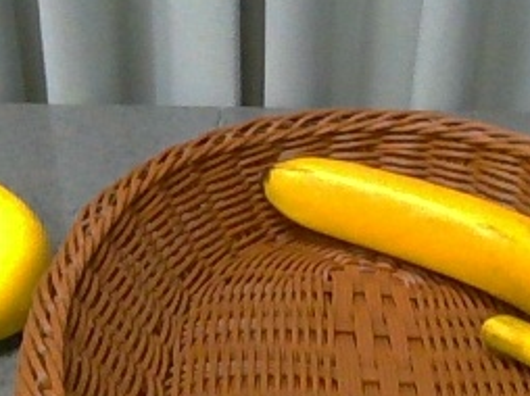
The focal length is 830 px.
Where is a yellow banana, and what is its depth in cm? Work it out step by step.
Pixel: (451, 232)
Edges: (432, 270), (464, 194)
Span in pixels = √((464 − 432)² + (270 − 194)²) = 82 px
Real span ≈ 3.9 cm
Distance from the camera = focal length × real span ÷ span in pixels = 830 × 3.9 ÷ 82 = 39.5 cm
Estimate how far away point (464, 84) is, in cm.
64.7
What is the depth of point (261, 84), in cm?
65.8
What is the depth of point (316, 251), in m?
0.42
